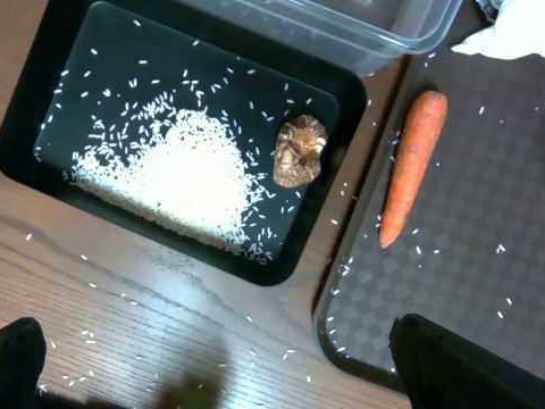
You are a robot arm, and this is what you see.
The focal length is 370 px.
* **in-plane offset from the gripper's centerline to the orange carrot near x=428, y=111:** Right: 173 mm, then up: 8 mm.
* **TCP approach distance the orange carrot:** 233 mm.
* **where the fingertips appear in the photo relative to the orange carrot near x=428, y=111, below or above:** Below.
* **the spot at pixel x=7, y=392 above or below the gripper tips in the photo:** Below.
